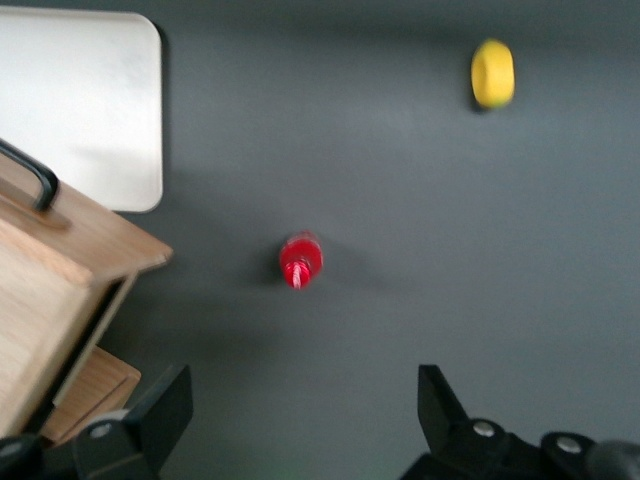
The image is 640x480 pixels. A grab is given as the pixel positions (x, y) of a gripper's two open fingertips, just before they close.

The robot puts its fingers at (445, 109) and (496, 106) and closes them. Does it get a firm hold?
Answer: No

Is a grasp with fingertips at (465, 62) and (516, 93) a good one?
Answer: Yes

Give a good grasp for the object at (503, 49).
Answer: [[466, 87], [514, 68]]

